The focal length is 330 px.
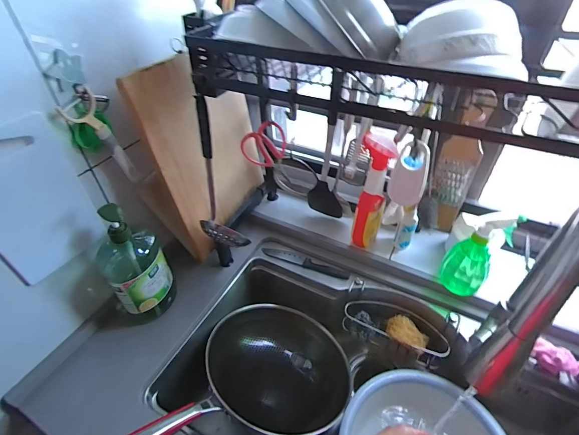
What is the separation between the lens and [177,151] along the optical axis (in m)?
0.66

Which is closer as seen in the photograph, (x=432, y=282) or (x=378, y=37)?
(x=378, y=37)

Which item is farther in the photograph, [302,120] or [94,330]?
[302,120]

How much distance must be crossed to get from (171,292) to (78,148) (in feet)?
1.15

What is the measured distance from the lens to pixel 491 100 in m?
0.56

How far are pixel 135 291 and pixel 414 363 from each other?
63.5 cm

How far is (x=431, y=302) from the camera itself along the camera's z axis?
74.3cm

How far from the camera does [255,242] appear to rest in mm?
858

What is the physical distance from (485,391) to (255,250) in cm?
57.6

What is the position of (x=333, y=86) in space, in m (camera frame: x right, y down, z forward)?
(0.090, -0.265, 0.668)

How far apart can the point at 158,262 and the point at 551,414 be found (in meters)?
0.88

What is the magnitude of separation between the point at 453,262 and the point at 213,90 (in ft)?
1.89

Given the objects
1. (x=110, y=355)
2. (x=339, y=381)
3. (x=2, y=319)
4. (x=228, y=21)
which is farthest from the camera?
(x=339, y=381)

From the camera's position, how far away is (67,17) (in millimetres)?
549

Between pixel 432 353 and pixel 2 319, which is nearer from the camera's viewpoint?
pixel 2 319

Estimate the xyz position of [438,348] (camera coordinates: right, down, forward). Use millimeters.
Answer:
(342, 302, 761)

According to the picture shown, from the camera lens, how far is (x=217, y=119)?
2.380ft

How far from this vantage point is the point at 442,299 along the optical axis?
2.421ft

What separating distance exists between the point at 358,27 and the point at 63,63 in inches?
17.14

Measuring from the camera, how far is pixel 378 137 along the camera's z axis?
0.66 metres

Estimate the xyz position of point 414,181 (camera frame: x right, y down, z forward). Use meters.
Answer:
(0.162, -0.046, 0.425)

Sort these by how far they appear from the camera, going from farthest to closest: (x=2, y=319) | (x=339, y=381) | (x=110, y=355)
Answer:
(x=339, y=381) > (x=110, y=355) > (x=2, y=319)

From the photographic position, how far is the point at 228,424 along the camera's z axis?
0.77 metres
